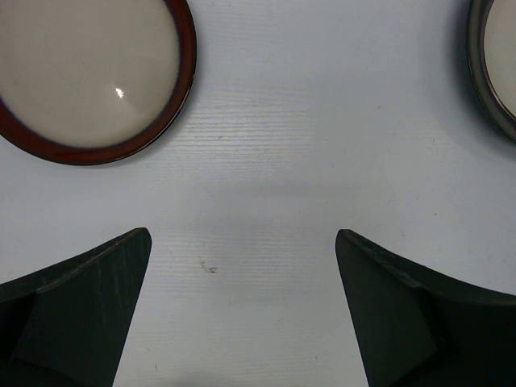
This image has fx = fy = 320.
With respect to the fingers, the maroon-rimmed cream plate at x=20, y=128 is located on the left.
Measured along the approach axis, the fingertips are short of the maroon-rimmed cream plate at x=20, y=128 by 14.1 cm.
